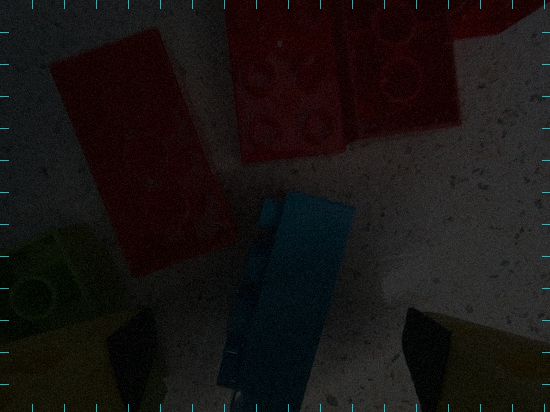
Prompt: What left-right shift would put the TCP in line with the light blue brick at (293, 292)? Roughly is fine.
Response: right by 4 millimeters

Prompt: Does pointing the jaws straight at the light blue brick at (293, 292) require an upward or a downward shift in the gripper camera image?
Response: up

